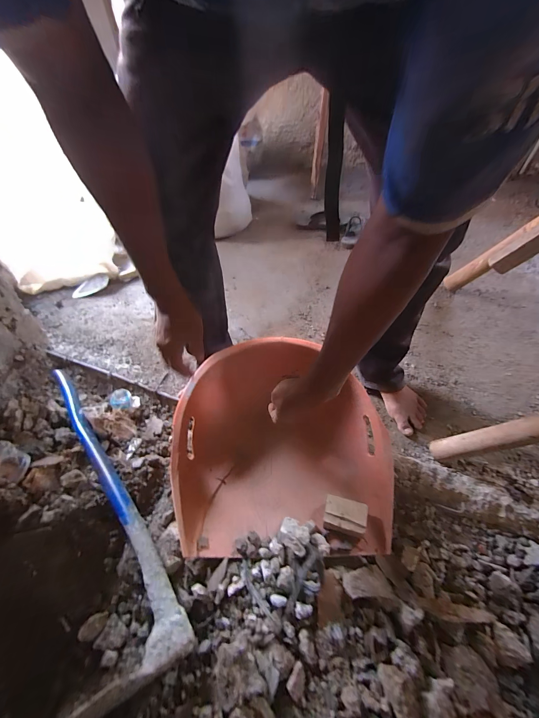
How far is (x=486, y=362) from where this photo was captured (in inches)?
31.31

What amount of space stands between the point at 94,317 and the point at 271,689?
3.508 ft

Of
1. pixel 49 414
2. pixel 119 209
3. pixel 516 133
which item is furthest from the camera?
pixel 49 414

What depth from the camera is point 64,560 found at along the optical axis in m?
0.496

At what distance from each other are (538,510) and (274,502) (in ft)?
1.651

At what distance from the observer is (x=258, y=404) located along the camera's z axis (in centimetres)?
72.3

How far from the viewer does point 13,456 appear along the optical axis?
0.545m

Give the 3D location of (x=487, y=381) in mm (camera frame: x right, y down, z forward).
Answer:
(573, 60, 736)

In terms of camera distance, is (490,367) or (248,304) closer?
(490,367)

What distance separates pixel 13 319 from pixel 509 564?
1.371m

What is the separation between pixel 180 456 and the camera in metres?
0.545

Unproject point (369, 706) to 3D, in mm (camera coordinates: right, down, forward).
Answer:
(130, 453, 364)

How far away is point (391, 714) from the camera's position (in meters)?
0.360

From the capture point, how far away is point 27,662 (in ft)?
1.434

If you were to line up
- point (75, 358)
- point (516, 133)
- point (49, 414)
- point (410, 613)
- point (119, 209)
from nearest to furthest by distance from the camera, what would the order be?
point (516, 133), point (119, 209), point (410, 613), point (49, 414), point (75, 358)

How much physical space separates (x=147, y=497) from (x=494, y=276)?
128.7cm

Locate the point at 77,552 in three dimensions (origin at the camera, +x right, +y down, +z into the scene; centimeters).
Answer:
(-34.8, 35.2, 50.8)

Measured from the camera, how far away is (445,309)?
93.6cm

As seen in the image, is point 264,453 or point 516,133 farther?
point 264,453

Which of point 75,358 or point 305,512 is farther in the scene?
point 75,358

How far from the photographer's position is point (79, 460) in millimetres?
605

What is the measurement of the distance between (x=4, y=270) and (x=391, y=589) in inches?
56.34

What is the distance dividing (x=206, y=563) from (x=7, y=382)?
0.824 m
